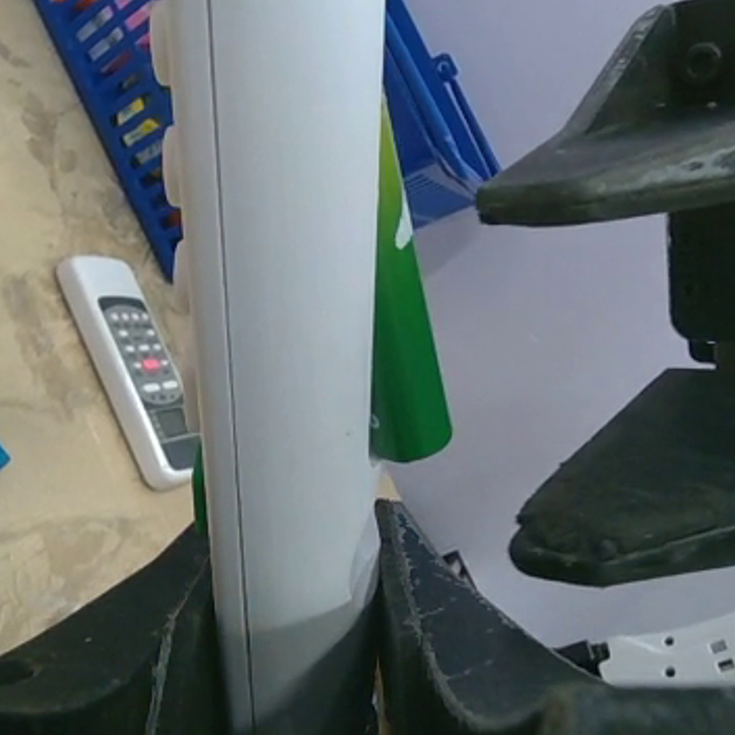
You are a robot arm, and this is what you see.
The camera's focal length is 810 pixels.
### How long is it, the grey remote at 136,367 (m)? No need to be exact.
roughly 0.13m

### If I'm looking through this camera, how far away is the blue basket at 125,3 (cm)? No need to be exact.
roughly 51cm

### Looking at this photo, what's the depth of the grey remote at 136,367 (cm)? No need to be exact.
roughly 43cm

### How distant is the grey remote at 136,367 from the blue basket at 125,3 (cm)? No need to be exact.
roughly 25cm

